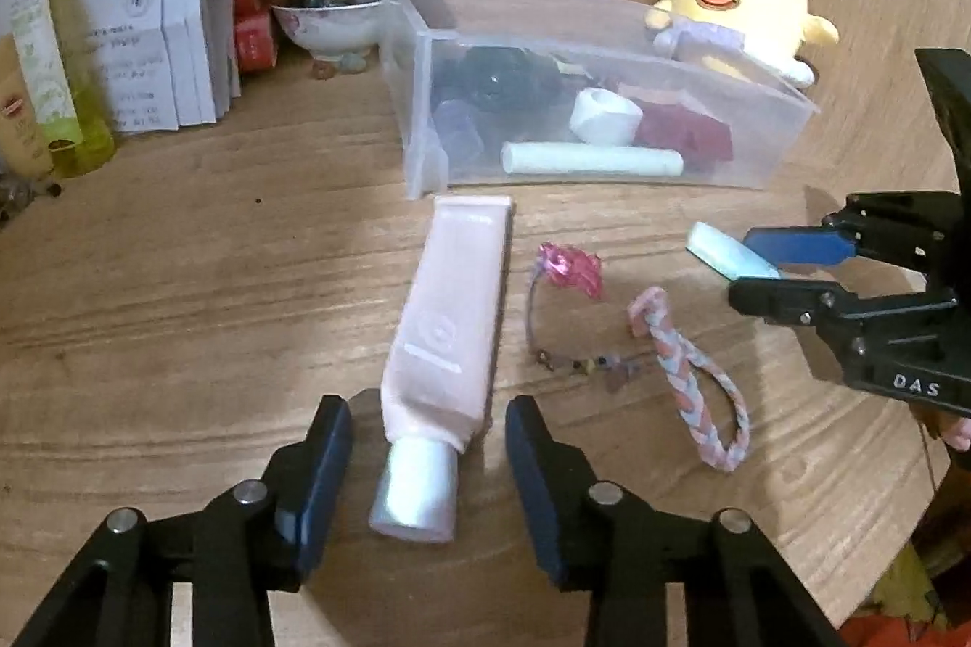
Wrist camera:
| grip width for the pink tube @ (451, 327) (cm) | 3 |
| sensor-to-bowl @ (327, 22) distance (cm) | 26 |
| Euclidean distance the pink tube @ (451, 327) to the bowl @ (327, 22) (cm) | 25 |
| distance from camera to the pink tube @ (451, 327) (cm) | 14 |
